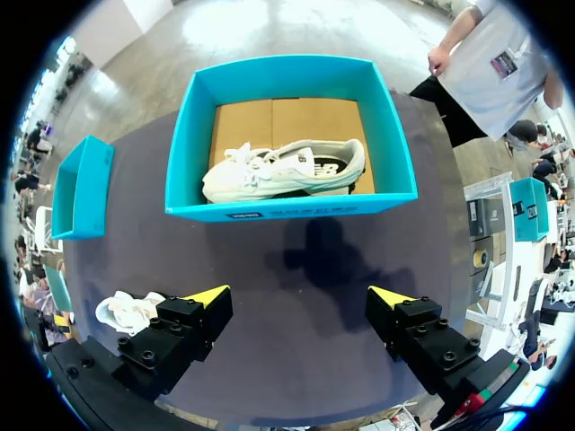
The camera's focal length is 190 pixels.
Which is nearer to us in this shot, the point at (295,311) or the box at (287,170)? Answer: The box at (287,170)
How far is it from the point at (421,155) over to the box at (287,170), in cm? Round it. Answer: 37 cm
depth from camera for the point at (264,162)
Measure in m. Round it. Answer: 0.28 m
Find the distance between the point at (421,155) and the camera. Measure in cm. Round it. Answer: 39 cm
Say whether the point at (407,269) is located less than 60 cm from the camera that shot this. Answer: Yes
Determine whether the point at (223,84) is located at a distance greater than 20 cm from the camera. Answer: Yes
